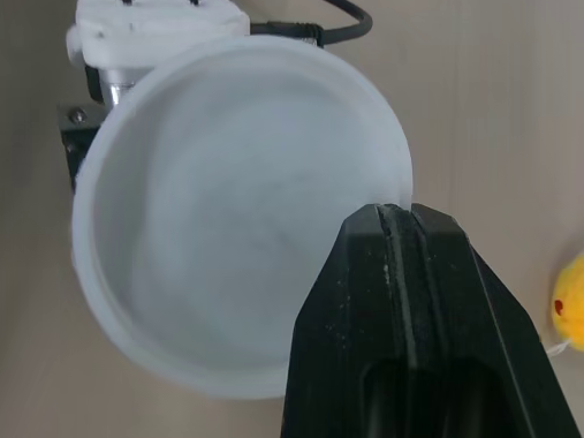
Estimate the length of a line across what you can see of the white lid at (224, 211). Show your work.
Physical size ≈ 6.8 cm
Endpoints: (128, 355), (330, 55)
Size in the image = sqrt((330 - 128)^2 + (355 - 55)^2) = 362 px
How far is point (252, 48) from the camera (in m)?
0.087
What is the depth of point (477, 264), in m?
0.071
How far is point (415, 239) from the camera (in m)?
0.076
